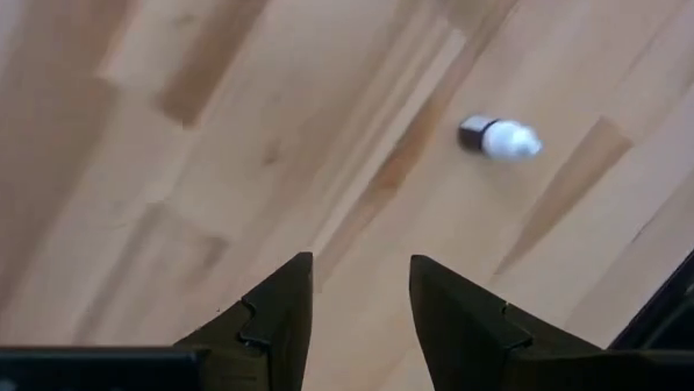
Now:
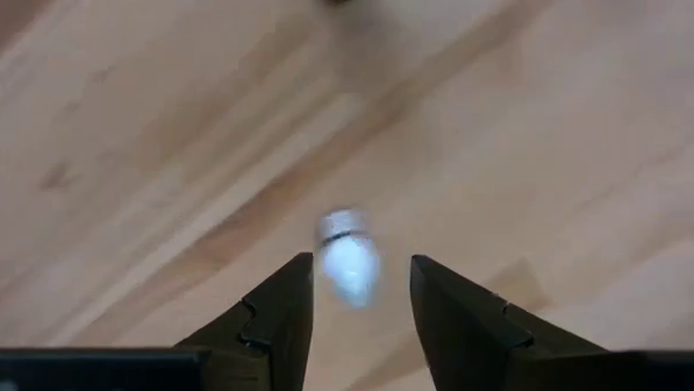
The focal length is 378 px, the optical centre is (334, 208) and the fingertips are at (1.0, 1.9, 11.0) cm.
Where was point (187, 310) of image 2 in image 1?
[379, 234]
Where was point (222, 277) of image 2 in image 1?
[399, 198]
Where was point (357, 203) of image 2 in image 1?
[482, 106]
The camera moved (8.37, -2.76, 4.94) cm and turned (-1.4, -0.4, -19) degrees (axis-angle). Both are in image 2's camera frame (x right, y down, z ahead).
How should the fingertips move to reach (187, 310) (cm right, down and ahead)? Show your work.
Match in image 1: (379, 234)
Lens distortion: small
Without the rotation = (379, 234) rotated by (1.4, 0.4, 19) degrees = (372, 239)
Parallax in x = 372 - 187 = 185 px
Pixels from centre = 372 - 334 = 38 px
Depth = (focal length · move right - pixels from centre · move ahead) / parallax = (378 · 8.37 - 38 · 4.94) / 185 = (3163.86 - 187.72) / 185 = 2976.14 / 185 = 16.1 cm
Right of the camera = (x - centre x) · depth / focal length = (187 - 334) · 16.1 / 378 = -6.3 cm
Down from the camera = (y - centre y) · depth / focal length = (310 - 208) · 16.1 / 378 = 4.3 cm
From the fingertips = (right, down, depth) - fingertips = (-6.3, 4.3, 16.1) - (1.0, 1.9, 11.0) = (-7.3, 2.4, 5.1) cm
Between the fingers? no
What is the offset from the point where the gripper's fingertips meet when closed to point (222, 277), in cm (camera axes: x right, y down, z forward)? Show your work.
Match in image 1: (399, 198)
Lens distortion: small
Without the rotation = (399, 198) rotated by (1.4, 0.4, 19) degrees = (403, 211)
Parallax in x = 403 - 222 = 181 px
Pixels from centre = 403 - 334 = 69 px
Depth = (focal length · move right - pixels from centre · move ahead) / parallax = (378 · 8.37 - 69 · 4.94) / 181 = (3163.86 - 340.86) / 181 = 2823 / 181 = 15.6 cm
Right of the camera = (x - centre x) · depth / focal length = (222 - 334) · 15.6 / 378 = -4.6 cm
Down from the camera = (y - centre y) · depth / focal length = (277 - 208) · 15.6 / 378 = 2.8 cm
From the fingertips = (right, down, depth) - fingertips = (-4.6, 2.8, 15.6) - (1.0, 1.9, 11.0) = (-5.6, 0.9, 4.6) cm
Between the fingers? no
